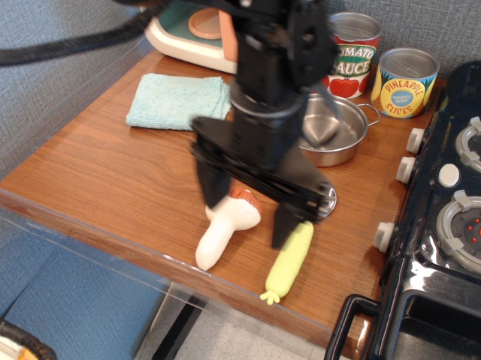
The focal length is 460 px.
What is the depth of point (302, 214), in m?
0.287
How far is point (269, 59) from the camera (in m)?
0.221
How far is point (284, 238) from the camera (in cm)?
29.9
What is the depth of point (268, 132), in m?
0.253
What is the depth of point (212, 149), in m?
0.303
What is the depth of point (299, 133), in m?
0.292
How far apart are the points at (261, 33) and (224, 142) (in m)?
0.081
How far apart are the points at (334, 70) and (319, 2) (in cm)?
5.1
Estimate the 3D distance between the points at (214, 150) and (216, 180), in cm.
2.5
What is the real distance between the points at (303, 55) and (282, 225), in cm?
11.5
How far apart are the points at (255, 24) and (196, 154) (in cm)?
9.9
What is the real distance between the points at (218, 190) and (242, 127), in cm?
7.8
